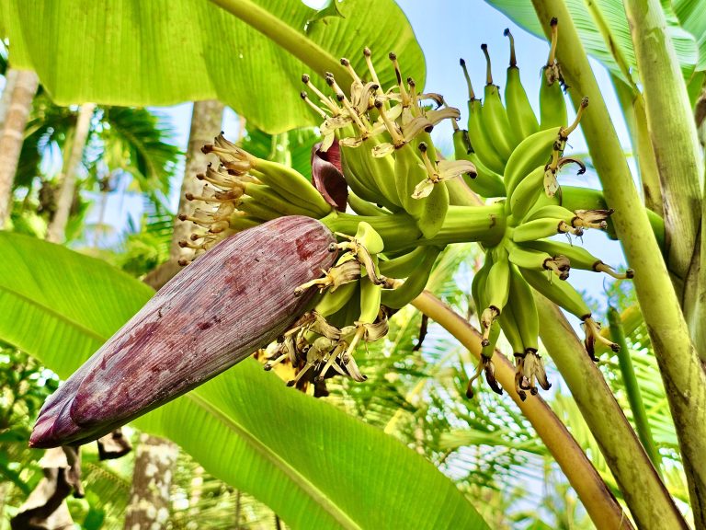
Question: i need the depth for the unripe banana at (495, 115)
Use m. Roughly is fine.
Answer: 1.16

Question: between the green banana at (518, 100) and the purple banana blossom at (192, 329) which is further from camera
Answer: green banana

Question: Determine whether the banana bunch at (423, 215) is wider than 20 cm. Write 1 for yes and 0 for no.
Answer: 1

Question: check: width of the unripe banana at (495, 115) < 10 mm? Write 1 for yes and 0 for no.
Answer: 0

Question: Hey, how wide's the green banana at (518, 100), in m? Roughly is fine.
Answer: 0.03

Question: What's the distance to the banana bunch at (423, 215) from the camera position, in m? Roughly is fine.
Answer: 0.98

